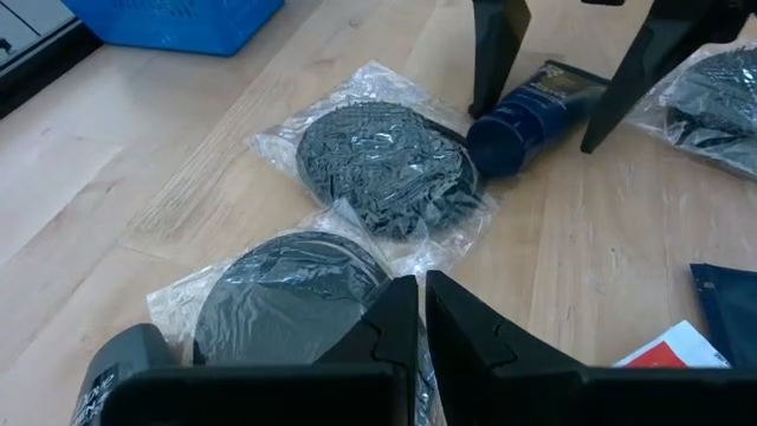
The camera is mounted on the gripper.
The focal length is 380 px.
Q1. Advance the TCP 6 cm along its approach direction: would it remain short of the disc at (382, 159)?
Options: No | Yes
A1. Yes

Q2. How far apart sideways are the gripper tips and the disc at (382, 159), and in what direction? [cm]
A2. left by 1.0 cm

